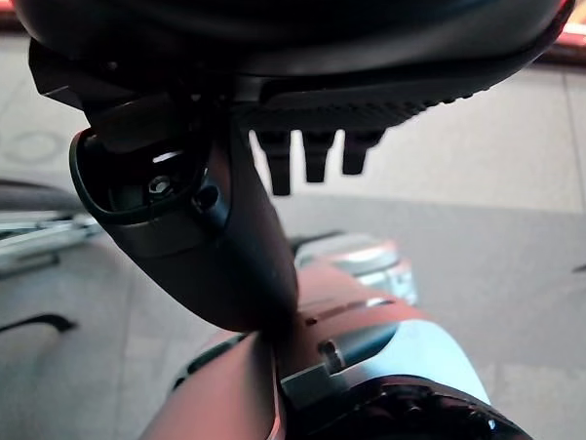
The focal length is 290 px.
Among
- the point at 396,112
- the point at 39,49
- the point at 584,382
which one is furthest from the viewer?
the point at 584,382

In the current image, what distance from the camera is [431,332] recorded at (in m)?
0.100

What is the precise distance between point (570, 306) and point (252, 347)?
729mm

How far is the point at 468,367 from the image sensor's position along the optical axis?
0.348 ft

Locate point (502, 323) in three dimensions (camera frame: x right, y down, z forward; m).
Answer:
(0.386, 0.191, 0.558)

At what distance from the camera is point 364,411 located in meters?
0.064

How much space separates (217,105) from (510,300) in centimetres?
68.4

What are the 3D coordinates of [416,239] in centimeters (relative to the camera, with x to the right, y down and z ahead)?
(23.8, 3.8, 58.2)

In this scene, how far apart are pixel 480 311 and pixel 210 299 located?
0.630 metres

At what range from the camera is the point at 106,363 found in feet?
1.883

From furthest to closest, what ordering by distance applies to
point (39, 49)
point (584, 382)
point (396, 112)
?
point (584, 382)
point (396, 112)
point (39, 49)

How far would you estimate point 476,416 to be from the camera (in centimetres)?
6.6

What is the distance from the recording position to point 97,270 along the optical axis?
0.597 metres

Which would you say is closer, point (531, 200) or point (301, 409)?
point (301, 409)

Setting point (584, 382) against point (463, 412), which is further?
point (584, 382)

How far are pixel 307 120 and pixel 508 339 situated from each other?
66.6 centimetres

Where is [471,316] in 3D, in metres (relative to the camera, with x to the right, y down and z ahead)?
(0.328, 0.178, 0.557)

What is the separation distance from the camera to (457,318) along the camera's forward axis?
0.556 m

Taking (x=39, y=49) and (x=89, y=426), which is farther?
(x=89, y=426)

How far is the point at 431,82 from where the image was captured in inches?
2.17

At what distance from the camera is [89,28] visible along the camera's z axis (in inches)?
1.64

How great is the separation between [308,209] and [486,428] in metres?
0.528

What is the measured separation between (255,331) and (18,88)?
35.02 inches
